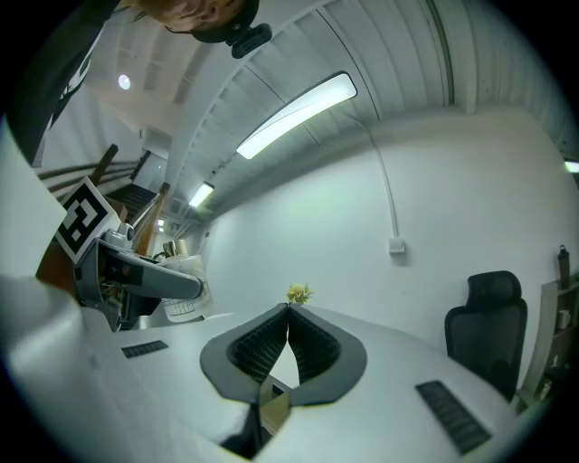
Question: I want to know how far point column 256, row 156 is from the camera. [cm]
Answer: Roughly 153.8 cm.

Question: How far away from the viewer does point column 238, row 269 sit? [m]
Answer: Maybe 1.490 m.

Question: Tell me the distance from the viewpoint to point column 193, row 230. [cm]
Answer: 371.4 cm, roughly.

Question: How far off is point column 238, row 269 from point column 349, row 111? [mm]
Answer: 1958 mm

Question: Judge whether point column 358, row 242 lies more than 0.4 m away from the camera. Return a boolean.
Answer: true

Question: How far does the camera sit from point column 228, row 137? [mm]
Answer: The camera is 1258 mm from point column 228, row 137.

